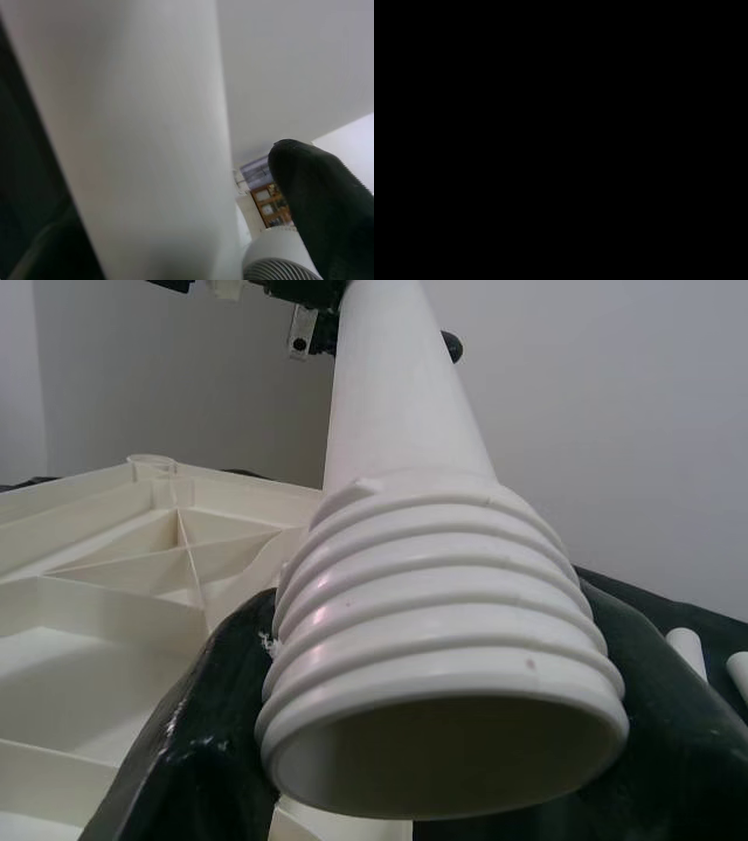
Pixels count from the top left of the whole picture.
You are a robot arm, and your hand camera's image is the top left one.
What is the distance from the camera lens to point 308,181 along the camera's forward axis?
75 millimetres

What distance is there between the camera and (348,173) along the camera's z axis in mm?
67

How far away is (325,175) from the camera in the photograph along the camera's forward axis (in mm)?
68

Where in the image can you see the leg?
(146, 146)

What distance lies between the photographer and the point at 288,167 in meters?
0.09
